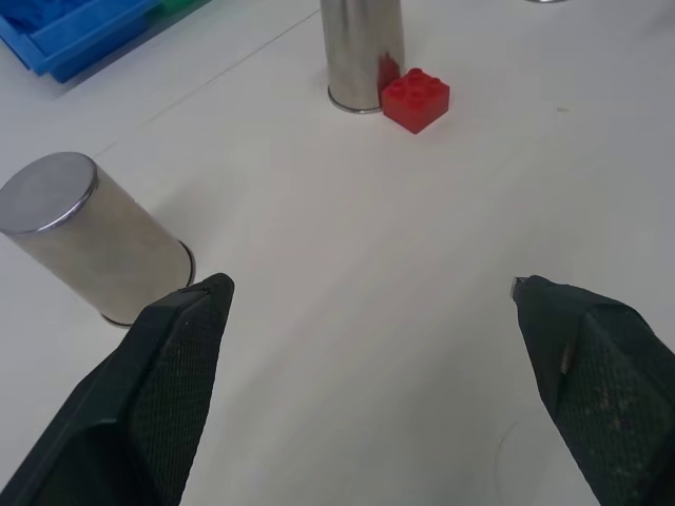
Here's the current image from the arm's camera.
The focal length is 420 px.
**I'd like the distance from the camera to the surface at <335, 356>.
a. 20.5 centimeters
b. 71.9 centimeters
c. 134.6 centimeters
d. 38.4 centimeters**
a.

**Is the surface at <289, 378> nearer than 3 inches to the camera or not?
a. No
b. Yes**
a.

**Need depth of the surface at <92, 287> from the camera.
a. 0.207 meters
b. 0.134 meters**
a.

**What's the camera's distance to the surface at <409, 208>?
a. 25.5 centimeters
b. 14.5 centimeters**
a.

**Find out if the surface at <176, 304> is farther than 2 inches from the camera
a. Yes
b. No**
a.

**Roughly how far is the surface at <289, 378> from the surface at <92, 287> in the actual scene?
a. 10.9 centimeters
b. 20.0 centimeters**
a.

